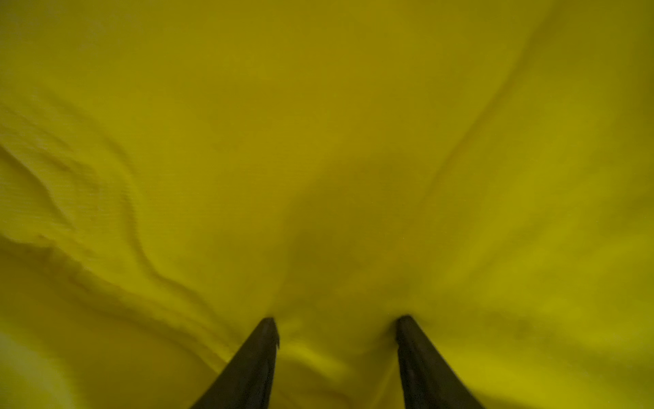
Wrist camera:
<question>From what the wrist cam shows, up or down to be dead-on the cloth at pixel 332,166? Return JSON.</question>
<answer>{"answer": "up"}</answer>
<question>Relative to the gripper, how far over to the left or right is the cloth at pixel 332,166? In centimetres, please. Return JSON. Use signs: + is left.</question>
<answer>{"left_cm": -0.1}</answer>
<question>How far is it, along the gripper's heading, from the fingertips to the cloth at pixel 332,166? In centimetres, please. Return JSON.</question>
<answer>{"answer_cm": 1.5}</answer>
